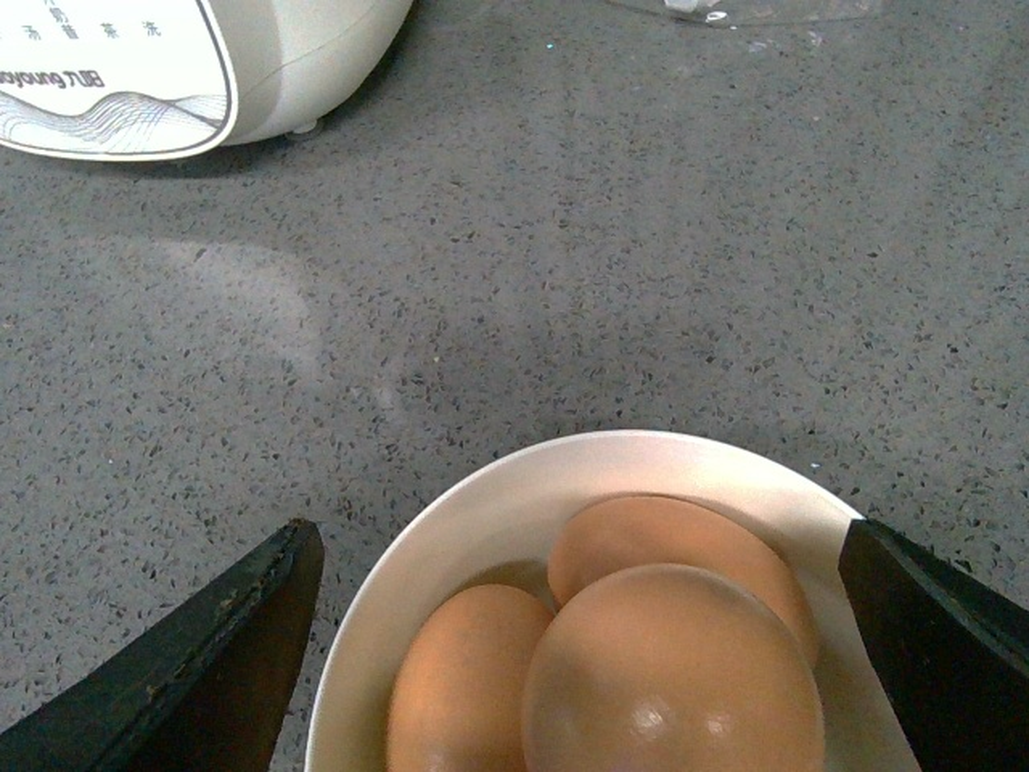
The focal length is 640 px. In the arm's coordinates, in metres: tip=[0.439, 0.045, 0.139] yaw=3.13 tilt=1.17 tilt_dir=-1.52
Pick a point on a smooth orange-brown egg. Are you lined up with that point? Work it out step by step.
Smooth orange-brown egg: at (627, 531)
Where the gripper would land if it went straight down: (575, 588)
Gap right in the image: about 0.011 m
Gap up in the image: about 0.013 m
Image right, in the arm's axes = (cos(yaw), sin(yaw)) = (cos(3.13), sin(3.13)) = (-1.000, 0.012)
Image up, in the arm's axes = (-sin(yaw), cos(yaw)) = (-0.012, -1.000)
Move = gap right * image right + gap up * image up = 0.011 * (-1.000, 0.012) + 0.013 * (-0.012, -1.000) = (-0.011, -0.013) m
New position = tip + move = (0.439, 0.045) + (-0.011, -0.013) = (0.428, 0.032) m
Distance to move = sqrt((-0.011)^2 + (-0.013)^2) = 0.017 m
Lined up (within 0.02 m)? 0.017 < 0.02, so yes
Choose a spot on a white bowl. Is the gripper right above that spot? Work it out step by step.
White bowl: at (491, 529)
Where the gripper would land if it went straight down: (575, 588)
Gap right in the image: about -0.018 m
Gap up in the image: about 0.016 m
Image right, in the arm's axes = (cos(yaw), sin(yaw)) = (cos(3.13), sin(3.13)) = (-1.000, 0.012)
Image up, in the arm's axes = (-sin(yaw), cos(yaw)) = (-0.012, -1.000)
Move = gap right * image right + gap up * image up = -0.018 * (-1.000, 0.012) + 0.016 * (-0.012, -1.000) = (0.018, -0.016) m
New position = tip + move = (0.439, 0.045) + (0.018, -0.016) = (0.457, 0.029) m
Distance to move = sqrt(0.018^2 + (-0.016)^2) = 0.024 m
Lined up (within 0.02 m)? 0.024 >= 0.02, so no
